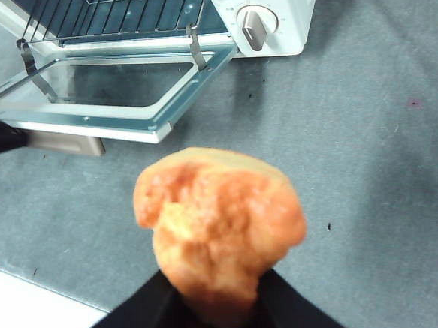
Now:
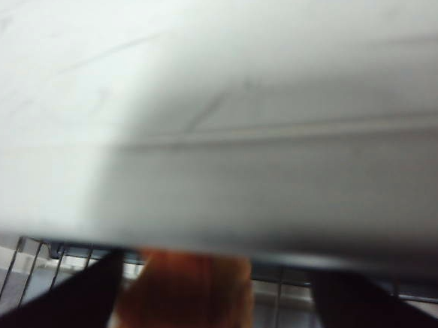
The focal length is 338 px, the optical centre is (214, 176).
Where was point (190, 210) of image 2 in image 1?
out of view
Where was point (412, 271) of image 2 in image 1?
out of view
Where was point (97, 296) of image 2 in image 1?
on the gripper
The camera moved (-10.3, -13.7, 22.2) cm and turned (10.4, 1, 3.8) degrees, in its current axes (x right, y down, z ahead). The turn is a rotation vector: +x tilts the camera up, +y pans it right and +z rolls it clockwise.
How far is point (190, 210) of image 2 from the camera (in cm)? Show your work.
Same point in image 1: out of view, so can't triangulate
Depth by eye ~ 8.0 cm
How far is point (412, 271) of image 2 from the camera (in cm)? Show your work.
Same point in image 1: out of view, so can't triangulate
Depth by eye ~ 5.5 cm
